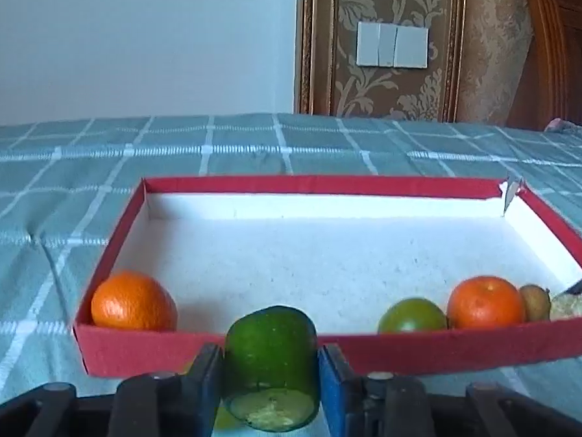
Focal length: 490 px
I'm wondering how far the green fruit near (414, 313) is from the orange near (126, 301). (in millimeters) Roughly 138 millimeters in a straight line.
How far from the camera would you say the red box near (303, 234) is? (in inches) Around 14.1 inches.
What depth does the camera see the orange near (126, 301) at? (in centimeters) I'd estimate 21.6 centimeters.
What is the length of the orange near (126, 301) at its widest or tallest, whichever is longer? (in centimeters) It comes to about 4.0 centimeters.
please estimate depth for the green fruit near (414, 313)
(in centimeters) It's roughly 22.9 centimeters from the lens.
